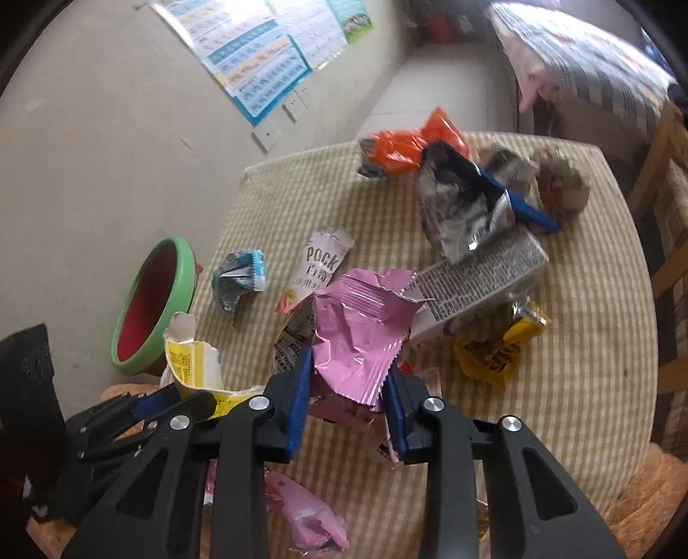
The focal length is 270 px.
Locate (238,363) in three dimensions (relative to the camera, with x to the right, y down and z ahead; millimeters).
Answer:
(-111, 77, 254)

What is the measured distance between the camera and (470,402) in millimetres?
164

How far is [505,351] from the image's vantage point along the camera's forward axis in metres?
0.155

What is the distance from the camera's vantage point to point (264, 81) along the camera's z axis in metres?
0.612

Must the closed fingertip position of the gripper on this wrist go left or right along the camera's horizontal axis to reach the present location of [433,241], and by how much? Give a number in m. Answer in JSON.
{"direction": "right", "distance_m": 0.056}

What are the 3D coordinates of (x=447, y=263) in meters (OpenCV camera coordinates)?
(0.066, -0.017, 0.160)

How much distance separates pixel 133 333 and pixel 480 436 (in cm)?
56.5

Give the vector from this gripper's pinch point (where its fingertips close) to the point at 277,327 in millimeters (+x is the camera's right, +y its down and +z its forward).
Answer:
(-66, 0, 123)

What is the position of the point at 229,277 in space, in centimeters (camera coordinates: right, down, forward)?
(-12.0, -1.3, 25.9)

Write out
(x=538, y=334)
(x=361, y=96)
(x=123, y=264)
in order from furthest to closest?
1. (x=361, y=96)
2. (x=123, y=264)
3. (x=538, y=334)

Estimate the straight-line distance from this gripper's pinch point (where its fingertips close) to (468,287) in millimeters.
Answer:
87

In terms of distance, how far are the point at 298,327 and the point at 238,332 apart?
6.71 inches

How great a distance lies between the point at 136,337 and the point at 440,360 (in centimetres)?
52.8

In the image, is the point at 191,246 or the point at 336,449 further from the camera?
the point at 191,246

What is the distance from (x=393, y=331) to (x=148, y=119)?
675mm

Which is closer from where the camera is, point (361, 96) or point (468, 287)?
point (468, 287)

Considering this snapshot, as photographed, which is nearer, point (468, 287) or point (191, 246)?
point (468, 287)

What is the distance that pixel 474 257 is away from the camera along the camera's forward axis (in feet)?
0.506

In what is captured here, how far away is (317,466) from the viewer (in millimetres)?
184

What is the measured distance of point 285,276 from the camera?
275 mm

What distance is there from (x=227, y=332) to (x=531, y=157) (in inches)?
14.06

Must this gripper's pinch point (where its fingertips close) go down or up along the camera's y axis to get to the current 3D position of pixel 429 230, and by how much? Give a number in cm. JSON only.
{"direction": "up", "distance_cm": 7.4}

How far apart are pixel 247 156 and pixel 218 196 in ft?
0.503

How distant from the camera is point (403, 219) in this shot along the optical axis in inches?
9.79

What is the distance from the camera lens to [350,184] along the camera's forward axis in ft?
0.969

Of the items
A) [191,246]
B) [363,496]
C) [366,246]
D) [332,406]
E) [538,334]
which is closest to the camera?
[332,406]

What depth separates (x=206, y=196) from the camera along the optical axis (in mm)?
597
